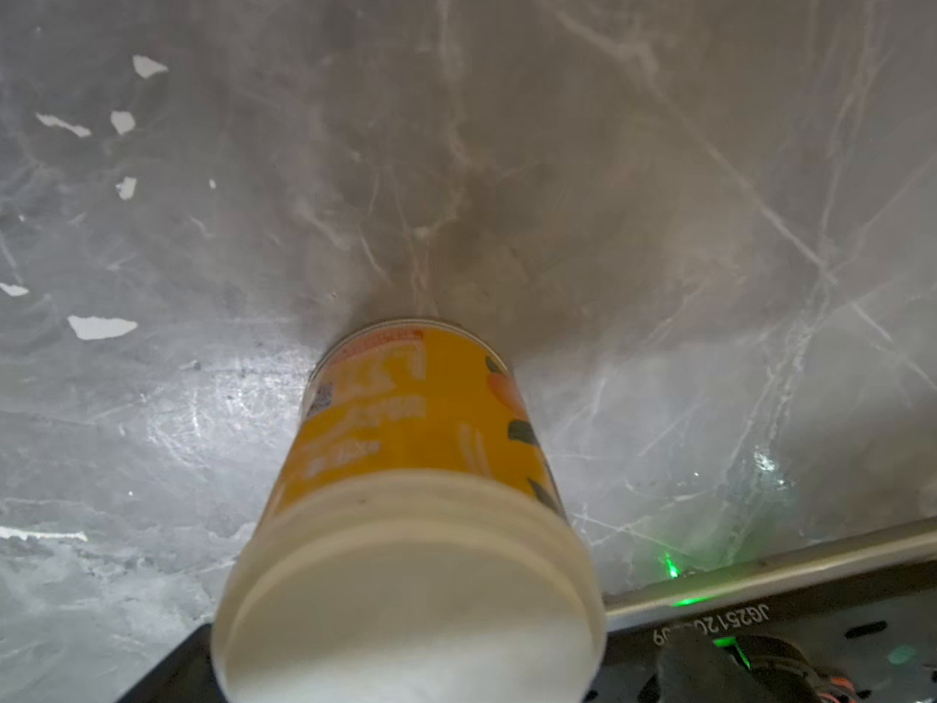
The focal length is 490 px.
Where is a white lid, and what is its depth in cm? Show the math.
Pixel: (408, 637)
Edges: (214, 628), (603, 628)
Span in the image = 603 - 214 = 389 px
Physical span ~ 6.2 cm
Distance = focal length * physical span / span in the image = 490 * 6.2 / 389 = 7.8 cm
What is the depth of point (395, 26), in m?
0.11
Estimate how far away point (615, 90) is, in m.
0.12
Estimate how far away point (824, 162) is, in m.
0.13
